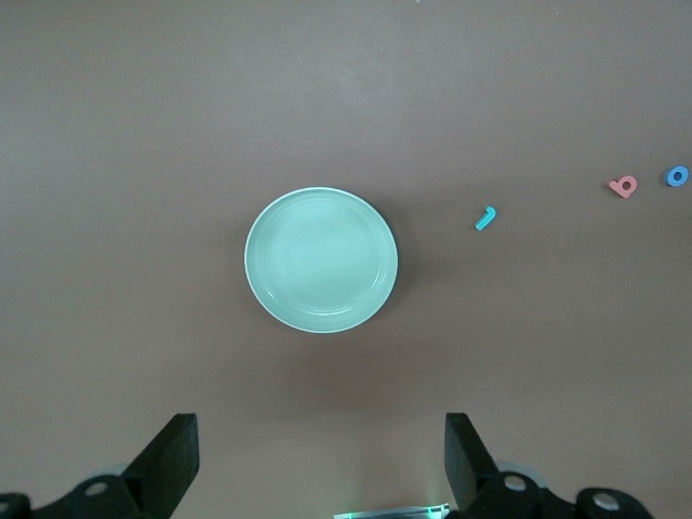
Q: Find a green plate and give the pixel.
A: column 320, row 261
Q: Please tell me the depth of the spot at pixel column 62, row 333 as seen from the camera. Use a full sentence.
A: In this image, the depth of the spot at pixel column 62, row 333 is roughly 0.604 meters.
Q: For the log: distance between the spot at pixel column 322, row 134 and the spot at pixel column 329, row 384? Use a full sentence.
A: As the crow flies, the spot at pixel column 322, row 134 to the spot at pixel column 329, row 384 is 0.355 meters.
